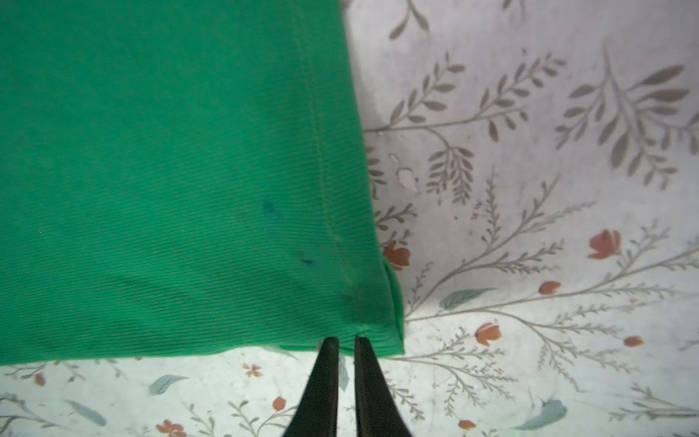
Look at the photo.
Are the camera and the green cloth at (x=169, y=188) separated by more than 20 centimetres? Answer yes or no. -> no
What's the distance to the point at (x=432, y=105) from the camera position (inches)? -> 3.4 inches
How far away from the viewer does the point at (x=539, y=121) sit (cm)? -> 8.5 centimetres
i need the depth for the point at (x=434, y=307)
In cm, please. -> 11.1 centimetres
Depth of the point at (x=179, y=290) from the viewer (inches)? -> 4.3 inches
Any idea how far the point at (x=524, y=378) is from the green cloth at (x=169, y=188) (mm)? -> 176 millimetres
